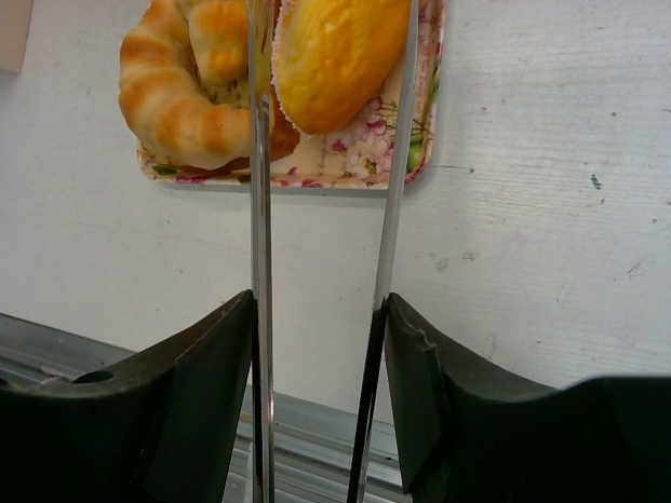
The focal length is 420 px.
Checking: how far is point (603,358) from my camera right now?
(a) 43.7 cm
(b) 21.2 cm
(b) 21.2 cm
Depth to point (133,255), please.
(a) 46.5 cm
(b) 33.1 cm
(b) 33.1 cm
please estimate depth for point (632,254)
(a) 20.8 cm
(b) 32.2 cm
(a) 20.8 cm
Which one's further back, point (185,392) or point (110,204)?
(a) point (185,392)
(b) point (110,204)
(b) point (110,204)
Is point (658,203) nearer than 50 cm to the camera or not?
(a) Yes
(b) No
(a) Yes
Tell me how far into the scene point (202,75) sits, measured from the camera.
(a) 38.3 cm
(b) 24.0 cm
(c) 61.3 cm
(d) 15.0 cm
(b) 24.0 cm
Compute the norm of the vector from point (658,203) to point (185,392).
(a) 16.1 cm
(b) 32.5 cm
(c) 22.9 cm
(c) 22.9 cm
